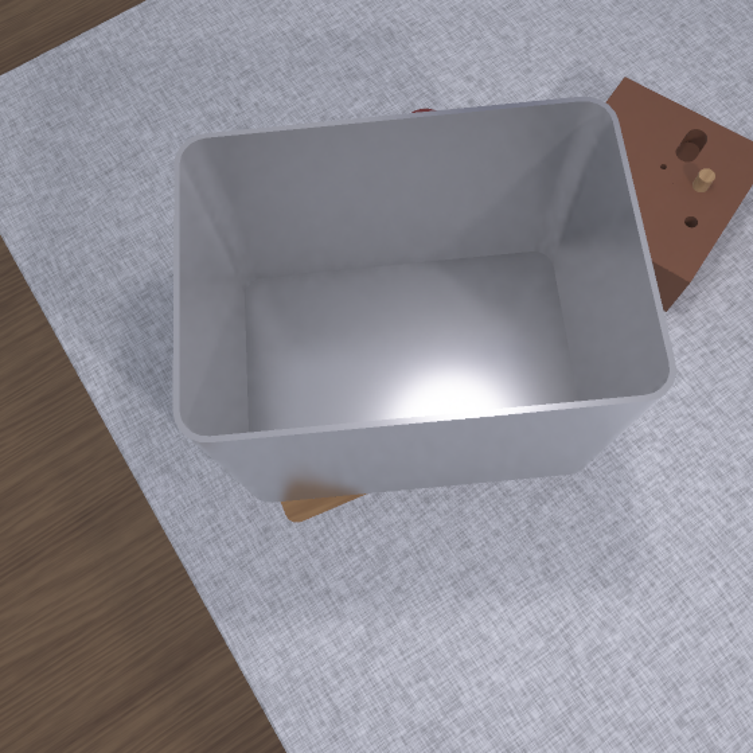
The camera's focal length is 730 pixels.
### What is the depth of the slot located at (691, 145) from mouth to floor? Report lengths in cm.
2 cm

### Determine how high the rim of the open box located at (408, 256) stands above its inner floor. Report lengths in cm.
19 cm

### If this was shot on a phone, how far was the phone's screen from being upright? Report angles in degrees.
71 deg

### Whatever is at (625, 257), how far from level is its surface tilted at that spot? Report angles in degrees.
90 deg

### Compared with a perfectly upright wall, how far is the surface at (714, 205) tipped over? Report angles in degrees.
90 deg

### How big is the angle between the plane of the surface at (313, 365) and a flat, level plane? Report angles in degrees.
0 deg

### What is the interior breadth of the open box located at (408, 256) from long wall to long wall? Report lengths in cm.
19 cm

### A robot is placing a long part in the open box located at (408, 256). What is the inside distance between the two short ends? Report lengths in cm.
27 cm

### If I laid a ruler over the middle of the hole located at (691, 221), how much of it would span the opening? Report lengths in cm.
1 cm

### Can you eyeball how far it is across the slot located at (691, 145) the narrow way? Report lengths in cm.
2 cm

